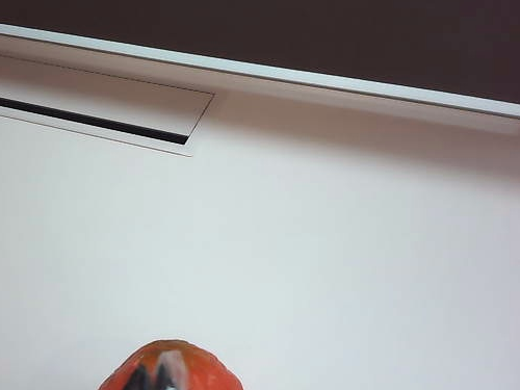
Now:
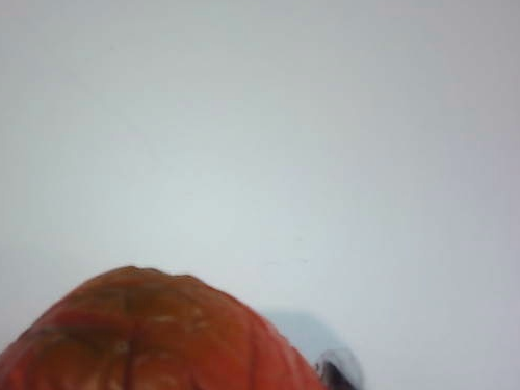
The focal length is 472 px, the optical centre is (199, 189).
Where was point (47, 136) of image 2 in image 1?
[114, 277]
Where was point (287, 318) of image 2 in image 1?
[240, 375]
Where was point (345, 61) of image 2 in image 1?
[277, 235]
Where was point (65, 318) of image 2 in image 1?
[147, 353]
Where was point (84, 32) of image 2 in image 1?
[133, 216]
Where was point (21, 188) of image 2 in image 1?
[101, 306]
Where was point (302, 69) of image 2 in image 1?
[253, 239]
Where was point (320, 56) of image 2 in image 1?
[264, 232]
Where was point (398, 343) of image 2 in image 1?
[295, 388]
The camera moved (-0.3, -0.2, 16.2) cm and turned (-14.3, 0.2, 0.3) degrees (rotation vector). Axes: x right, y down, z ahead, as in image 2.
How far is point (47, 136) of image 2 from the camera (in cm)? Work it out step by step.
In image 1: (114, 277)
Lens distortion: small
Corrected for the turn = (114, 277) rotated by (14.3, -0.2, -0.3) degrees = (114, 159)
Disparity in x = 114 - 47 = 67 px
Pixels from centre = 114 - 199 = -85 px
Depth = (focal length * move right - pixels from centre * move ahead) / disparity = (472 * (-0.3) - (-85) * 16.2) / 67 = (-141.6 - (-1377)) / 67 = 1235.4 / 67 = 18.4 cm
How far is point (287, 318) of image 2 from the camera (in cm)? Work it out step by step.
In image 1: (240, 375)
Lens distortion: small
Corrected for the turn = (240, 375) rotated by (14.3, -0.2, -0.3) degrees = (236, 248)
Disparity in y = 248 - 318 = -70 px
Pixels from centre = 248 - 189 = 59 px
Depth = (focal length * move down - pixels from centre * move ahead) / disparity = (472 * (-0.2) - 59 * 16.2) / (-70) = (-94.4 - 955.8) / (-70) = -1050.2 / (-70) = 15.0 cm
